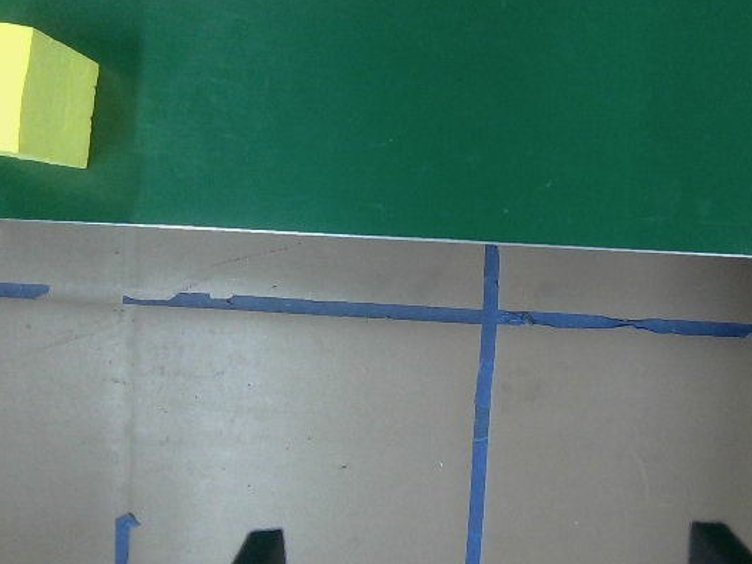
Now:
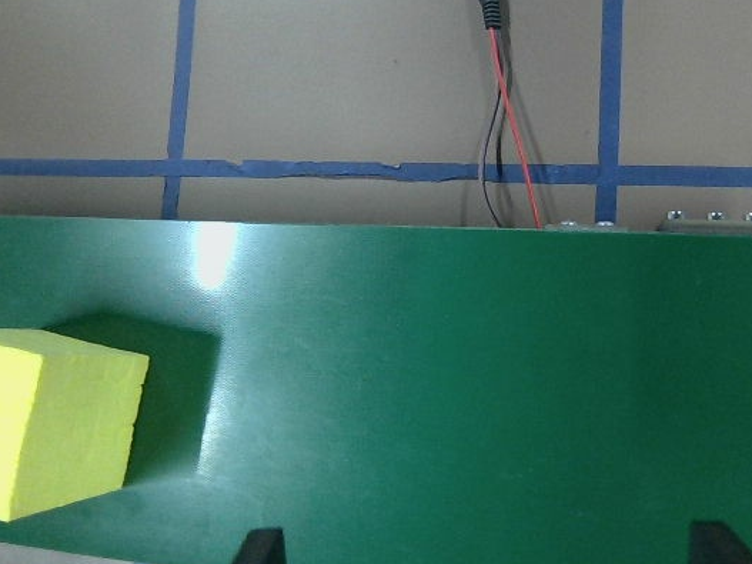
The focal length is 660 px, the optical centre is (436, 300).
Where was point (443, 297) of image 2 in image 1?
out of view
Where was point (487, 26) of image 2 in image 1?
out of view
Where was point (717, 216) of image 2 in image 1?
out of view
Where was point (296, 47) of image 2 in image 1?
out of view
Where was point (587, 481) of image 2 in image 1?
out of view
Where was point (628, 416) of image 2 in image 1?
out of view
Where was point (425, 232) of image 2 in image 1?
out of view
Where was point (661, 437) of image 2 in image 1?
out of view
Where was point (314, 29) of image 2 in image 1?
out of view
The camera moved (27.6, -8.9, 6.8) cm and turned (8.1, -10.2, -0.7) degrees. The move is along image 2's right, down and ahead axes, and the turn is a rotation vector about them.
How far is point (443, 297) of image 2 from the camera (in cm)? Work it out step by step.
Same point in image 1: out of view, so can't triangulate
Depth ≈ 26.5 cm
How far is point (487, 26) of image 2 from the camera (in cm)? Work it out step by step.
Same point in image 1: out of view, so can't triangulate
Depth ≈ 33.4 cm
